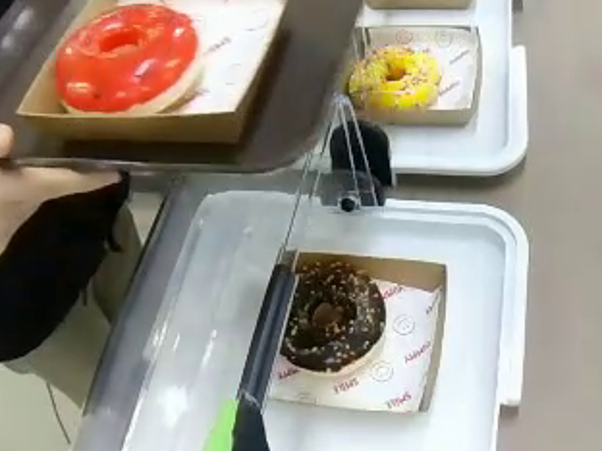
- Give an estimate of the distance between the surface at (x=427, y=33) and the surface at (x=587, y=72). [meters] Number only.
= 0.182
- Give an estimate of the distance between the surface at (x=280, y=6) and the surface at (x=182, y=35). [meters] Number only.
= 0.063
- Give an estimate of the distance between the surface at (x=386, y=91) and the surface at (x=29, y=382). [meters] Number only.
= 1.340
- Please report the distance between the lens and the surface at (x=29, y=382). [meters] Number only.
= 1.643
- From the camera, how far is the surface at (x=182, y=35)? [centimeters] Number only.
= 38.6
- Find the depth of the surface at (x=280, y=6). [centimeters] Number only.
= 40.5
